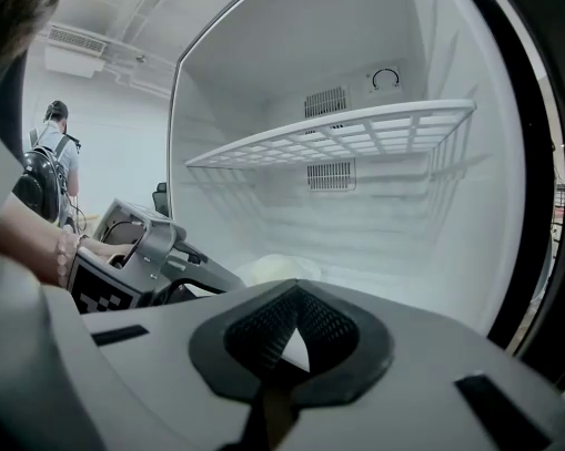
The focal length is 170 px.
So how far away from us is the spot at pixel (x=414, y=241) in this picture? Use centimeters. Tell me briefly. Approximately 22.8 cm.
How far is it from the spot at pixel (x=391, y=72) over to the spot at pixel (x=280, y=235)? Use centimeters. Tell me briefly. Looks like 40.6 cm.
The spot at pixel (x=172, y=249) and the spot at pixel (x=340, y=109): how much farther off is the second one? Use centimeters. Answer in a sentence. It's 7.5 cm deeper.
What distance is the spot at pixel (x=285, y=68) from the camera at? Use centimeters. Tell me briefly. Roughly 23.2 cm.
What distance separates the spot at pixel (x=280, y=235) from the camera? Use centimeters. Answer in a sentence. I'd estimate 40.2 cm.
